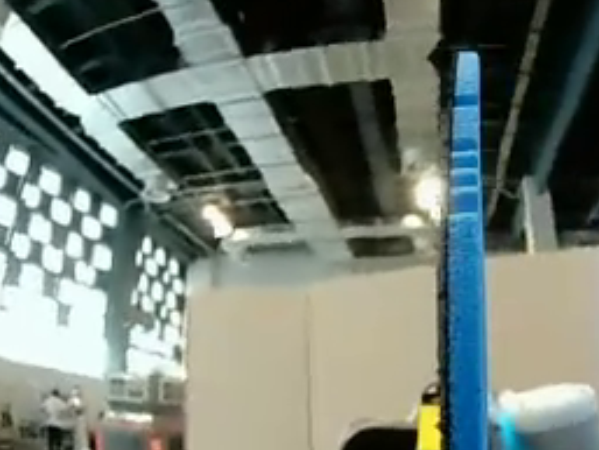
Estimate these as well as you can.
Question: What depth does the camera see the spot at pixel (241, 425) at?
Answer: 2.60 metres

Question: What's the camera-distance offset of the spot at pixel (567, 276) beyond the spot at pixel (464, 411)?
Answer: 1.95 metres

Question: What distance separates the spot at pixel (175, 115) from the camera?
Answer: 7.50 metres

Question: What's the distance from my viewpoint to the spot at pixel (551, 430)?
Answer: 0.43 metres

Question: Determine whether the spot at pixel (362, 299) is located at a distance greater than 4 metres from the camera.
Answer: No

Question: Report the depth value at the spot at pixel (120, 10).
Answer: 5.91 metres

